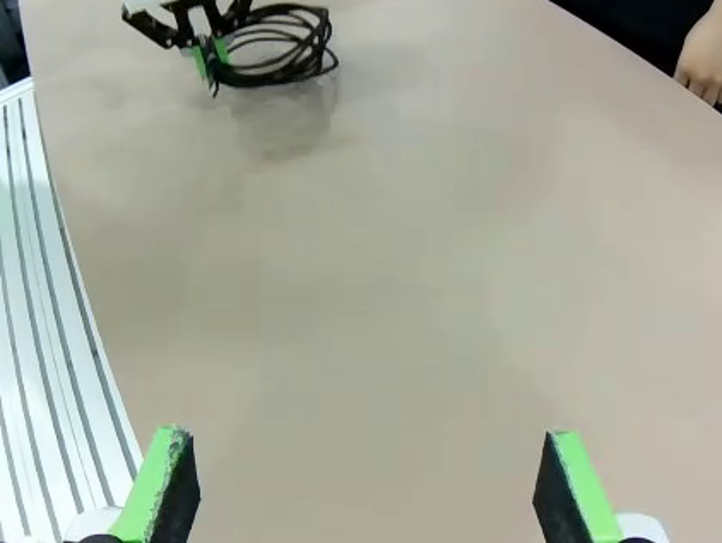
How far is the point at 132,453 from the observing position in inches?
20.42

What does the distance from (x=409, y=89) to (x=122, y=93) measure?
0.310 m

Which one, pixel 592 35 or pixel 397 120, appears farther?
pixel 592 35

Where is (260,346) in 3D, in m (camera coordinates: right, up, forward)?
(-0.067, -0.051, 0.410)

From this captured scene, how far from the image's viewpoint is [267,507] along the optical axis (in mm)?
339

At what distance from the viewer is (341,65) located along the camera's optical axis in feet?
2.011

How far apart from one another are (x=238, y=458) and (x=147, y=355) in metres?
0.105

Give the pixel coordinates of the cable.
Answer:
[279,47]

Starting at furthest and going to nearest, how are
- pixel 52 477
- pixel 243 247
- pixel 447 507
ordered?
pixel 52 477 → pixel 243 247 → pixel 447 507

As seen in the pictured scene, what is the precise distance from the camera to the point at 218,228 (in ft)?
1.577

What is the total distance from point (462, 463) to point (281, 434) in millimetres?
111

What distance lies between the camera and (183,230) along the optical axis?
1.586 feet

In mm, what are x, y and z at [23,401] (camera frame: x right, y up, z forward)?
(-343, -133, 555)

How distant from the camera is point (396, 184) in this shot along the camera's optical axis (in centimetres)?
49.8

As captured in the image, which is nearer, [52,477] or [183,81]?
[52,477]

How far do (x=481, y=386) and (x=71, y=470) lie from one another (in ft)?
1.257

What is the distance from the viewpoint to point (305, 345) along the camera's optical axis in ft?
1.341

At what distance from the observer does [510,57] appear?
1.992 ft
